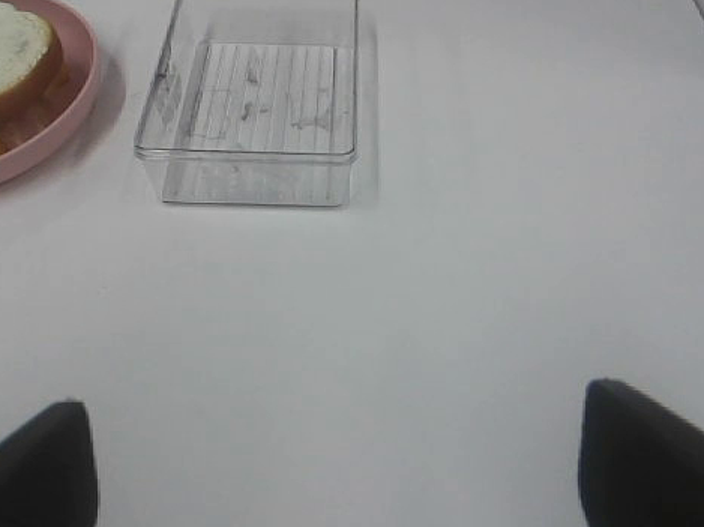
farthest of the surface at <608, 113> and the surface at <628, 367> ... The surface at <608, 113>.
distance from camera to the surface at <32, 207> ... 469 millimetres.
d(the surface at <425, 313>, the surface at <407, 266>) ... 35 millimetres.
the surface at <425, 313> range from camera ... 425 millimetres.
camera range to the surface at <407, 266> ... 446 millimetres.
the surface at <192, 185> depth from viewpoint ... 459 millimetres.
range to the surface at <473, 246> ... 456 millimetres.
